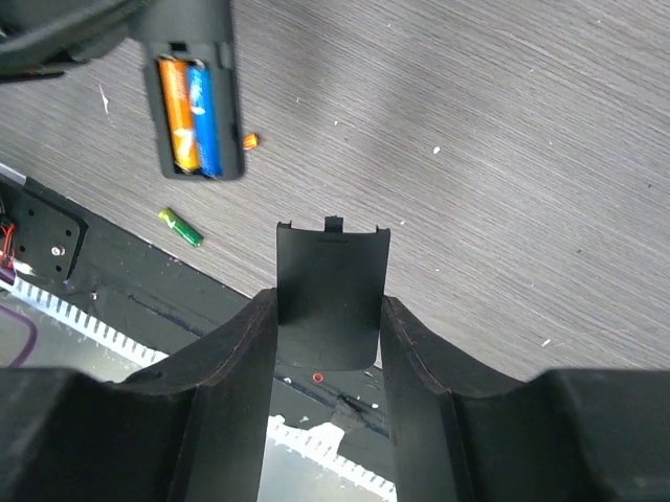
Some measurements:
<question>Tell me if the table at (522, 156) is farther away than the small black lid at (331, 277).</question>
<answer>yes</answer>
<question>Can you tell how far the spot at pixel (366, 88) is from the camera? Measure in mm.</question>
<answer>306 millimetres</answer>
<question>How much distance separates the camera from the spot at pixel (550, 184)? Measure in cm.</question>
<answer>30.5 centimetres</answer>
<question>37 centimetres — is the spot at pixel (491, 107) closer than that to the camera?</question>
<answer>yes</answer>
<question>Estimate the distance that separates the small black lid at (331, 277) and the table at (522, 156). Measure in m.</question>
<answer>0.228 metres</answer>
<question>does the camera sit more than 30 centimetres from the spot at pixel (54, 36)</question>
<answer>no</answer>
